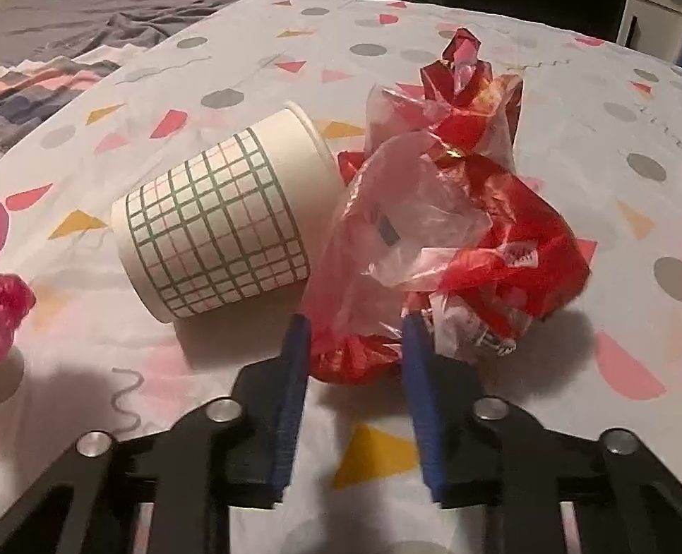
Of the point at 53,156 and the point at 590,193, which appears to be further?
the point at 53,156

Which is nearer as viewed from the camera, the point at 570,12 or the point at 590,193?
the point at 590,193

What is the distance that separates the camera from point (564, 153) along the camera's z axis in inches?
9.61

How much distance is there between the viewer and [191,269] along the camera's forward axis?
5.57 inches

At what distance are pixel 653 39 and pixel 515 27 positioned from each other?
3.140ft

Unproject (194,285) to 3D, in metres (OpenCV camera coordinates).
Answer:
(-0.050, 0.004, 0.145)

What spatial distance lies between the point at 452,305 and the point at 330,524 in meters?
0.078

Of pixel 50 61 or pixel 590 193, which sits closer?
pixel 590 193

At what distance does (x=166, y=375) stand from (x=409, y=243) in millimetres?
103

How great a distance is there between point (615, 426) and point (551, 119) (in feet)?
0.733

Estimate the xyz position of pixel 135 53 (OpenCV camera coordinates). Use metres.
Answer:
(-0.358, -0.371, 0.616)

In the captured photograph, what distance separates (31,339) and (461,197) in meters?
0.189

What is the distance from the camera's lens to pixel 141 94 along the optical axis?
0.305m

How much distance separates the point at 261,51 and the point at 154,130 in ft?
0.471

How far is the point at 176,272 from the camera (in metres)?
0.141

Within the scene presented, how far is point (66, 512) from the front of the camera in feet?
0.185

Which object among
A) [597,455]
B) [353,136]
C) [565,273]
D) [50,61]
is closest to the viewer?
[597,455]

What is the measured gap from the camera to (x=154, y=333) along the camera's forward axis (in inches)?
6.55

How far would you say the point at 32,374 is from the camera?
15.0 centimetres

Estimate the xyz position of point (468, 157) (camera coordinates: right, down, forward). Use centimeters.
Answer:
(4.0, -3.7, 13.0)

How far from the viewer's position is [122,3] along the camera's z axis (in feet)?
3.113

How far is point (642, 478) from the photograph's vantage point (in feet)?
0.182

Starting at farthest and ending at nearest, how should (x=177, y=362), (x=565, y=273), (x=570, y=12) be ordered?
(x=570, y=12) > (x=177, y=362) > (x=565, y=273)
